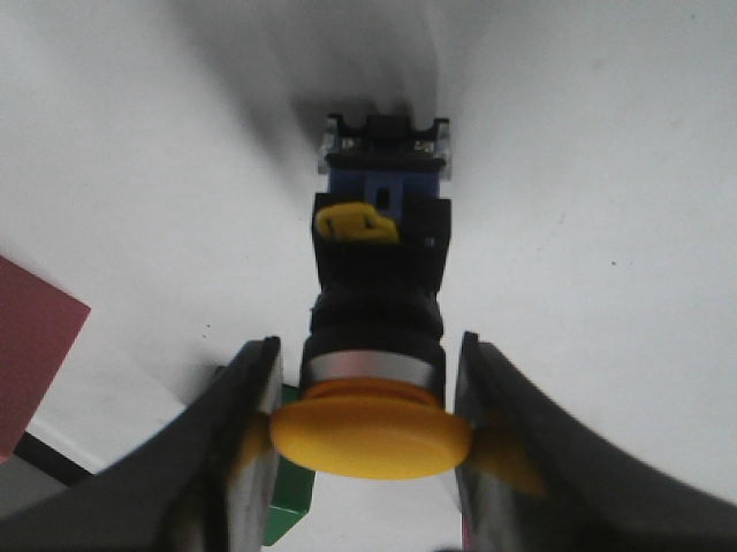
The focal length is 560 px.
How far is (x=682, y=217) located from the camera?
0.158 m

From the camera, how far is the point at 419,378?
0.331 feet

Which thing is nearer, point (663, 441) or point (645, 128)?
point (645, 128)

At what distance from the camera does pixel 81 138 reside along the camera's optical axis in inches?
6.23

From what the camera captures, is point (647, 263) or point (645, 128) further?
point (647, 263)

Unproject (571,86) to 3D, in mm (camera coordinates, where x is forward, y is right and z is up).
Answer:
(133, 47, 38)

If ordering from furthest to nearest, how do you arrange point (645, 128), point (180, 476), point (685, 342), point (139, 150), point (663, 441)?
point (663, 441)
point (685, 342)
point (139, 150)
point (645, 128)
point (180, 476)

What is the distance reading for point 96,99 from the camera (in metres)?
0.149

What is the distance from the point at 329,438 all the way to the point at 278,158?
8.8 cm

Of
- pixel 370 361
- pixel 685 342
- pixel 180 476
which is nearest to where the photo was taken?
pixel 180 476

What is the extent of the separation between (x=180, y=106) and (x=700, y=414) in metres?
0.224

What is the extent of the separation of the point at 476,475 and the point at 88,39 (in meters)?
0.130

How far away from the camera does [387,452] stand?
9.2 cm

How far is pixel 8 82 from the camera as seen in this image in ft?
0.483

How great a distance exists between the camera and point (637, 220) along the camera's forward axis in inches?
6.29

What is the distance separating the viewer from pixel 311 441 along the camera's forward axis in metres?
0.093

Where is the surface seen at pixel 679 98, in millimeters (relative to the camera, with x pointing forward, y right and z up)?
(132, 72, 35)

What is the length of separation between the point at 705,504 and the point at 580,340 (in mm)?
144

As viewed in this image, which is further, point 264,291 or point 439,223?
point 264,291

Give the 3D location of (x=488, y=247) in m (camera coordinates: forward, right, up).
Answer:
(0.173, 0.037, 0.001)

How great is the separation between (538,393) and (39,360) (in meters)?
0.172

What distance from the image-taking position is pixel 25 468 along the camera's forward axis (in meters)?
0.306

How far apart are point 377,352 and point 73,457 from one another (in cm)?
29.1
